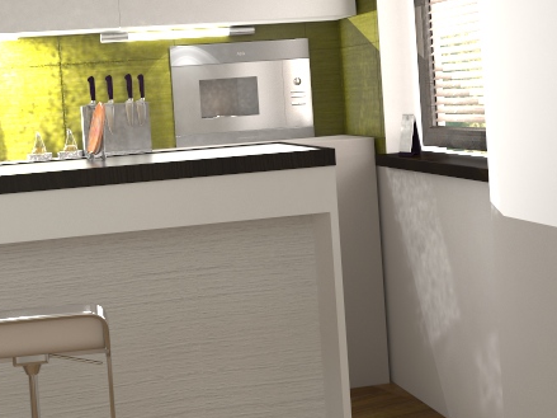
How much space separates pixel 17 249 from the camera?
11.3 feet

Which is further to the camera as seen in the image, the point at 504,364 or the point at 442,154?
the point at 442,154

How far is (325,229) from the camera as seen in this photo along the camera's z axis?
355 centimetres

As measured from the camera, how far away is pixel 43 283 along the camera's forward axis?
3483 mm

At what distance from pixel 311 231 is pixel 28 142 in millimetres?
1836

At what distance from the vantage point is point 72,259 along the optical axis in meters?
3.50

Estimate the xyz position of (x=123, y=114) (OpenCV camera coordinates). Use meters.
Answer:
(-0.68, -0.42, 4.95)

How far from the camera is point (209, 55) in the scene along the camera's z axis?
5.16 metres

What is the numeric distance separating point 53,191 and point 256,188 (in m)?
0.61

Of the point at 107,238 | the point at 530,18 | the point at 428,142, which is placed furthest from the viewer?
the point at 428,142

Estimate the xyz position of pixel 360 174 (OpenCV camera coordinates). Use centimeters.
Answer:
(36, -15, 493)

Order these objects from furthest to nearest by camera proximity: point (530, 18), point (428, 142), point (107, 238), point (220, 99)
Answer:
point (220, 99) → point (428, 142) → point (107, 238) → point (530, 18)

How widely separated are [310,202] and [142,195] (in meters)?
0.52

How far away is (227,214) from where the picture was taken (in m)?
3.40

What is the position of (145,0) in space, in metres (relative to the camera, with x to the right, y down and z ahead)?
(-0.57, -0.89, 4.75)

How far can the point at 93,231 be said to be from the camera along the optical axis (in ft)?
10.8

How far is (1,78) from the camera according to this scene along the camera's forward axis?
4950mm

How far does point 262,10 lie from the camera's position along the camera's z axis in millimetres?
4880

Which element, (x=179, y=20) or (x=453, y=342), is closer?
(x=453, y=342)

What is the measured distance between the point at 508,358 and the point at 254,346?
81 centimetres

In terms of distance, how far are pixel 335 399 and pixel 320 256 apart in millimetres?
453

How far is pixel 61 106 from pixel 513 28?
7.80ft
